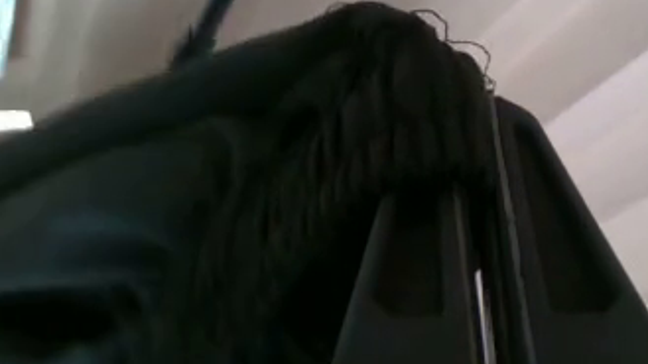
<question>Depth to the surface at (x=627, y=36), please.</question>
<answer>Maybe 69.0 cm.</answer>
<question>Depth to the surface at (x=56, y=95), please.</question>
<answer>Maybe 119.2 cm.</answer>
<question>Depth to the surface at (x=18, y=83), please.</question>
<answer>Maybe 124.9 cm.</answer>
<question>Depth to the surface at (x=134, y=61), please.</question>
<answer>Maybe 106.6 cm.</answer>
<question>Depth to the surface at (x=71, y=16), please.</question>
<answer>Maybe 99.9 cm.</answer>
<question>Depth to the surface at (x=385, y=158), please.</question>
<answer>Maybe 10.7 cm.</answer>
